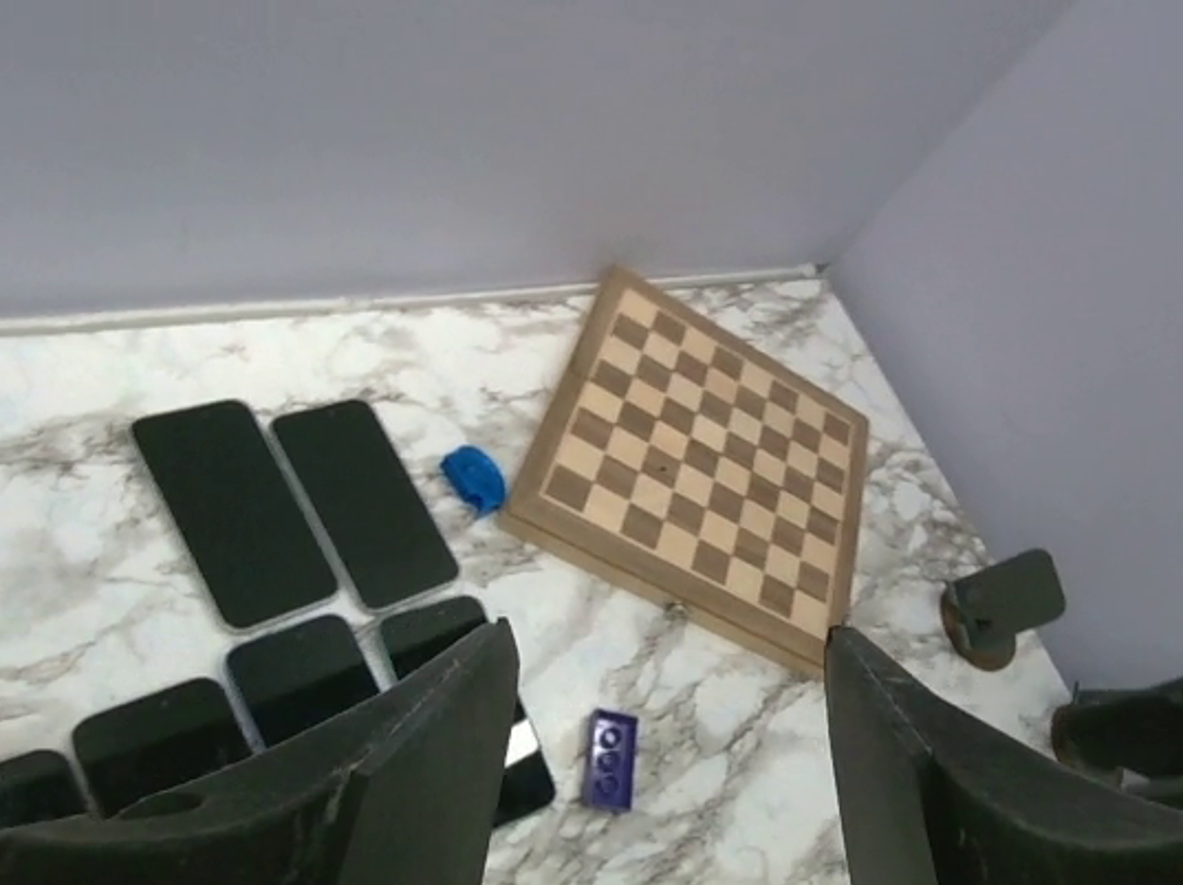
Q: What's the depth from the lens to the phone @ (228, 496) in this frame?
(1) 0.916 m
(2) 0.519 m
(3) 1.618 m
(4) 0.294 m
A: 2
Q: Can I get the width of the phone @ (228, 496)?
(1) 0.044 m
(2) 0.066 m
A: 2
